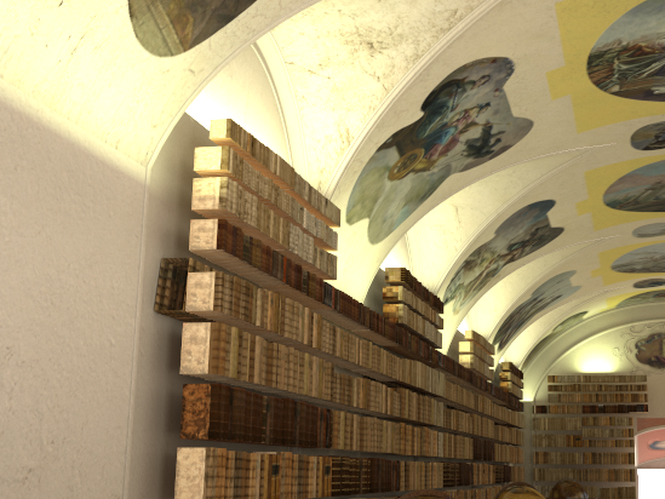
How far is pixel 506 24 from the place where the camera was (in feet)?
43.1

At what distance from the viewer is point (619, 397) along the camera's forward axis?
36229 millimetres

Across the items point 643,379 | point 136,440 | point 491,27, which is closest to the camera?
point 136,440

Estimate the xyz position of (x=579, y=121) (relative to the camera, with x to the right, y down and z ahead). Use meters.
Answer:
(4.08, -2.11, 17.42)

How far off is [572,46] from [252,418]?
23.2ft

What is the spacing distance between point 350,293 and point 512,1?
18.5ft

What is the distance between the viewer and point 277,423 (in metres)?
11.3

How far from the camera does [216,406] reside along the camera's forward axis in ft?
31.6

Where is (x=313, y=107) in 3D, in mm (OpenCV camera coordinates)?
(-243, -1815, 13698)

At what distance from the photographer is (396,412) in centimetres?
1676

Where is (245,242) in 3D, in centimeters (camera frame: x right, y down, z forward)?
(-84, -7, 1053)

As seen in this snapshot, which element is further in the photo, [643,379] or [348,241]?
[643,379]

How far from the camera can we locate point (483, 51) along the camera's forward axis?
44.7 ft

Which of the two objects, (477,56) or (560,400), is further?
(560,400)

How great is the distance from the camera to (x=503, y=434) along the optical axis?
98.9ft

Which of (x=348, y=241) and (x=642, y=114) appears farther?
(x=642, y=114)

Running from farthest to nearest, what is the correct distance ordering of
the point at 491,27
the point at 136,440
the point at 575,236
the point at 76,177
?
the point at 575,236 > the point at 491,27 > the point at 136,440 > the point at 76,177

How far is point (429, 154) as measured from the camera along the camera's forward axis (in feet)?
51.8

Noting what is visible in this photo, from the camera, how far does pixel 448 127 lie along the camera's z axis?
1537 cm

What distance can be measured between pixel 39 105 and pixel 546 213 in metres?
15.8

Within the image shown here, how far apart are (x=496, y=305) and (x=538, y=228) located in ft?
19.0

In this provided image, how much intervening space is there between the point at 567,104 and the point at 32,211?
10.6 metres

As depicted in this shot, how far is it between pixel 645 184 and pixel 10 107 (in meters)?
16.8
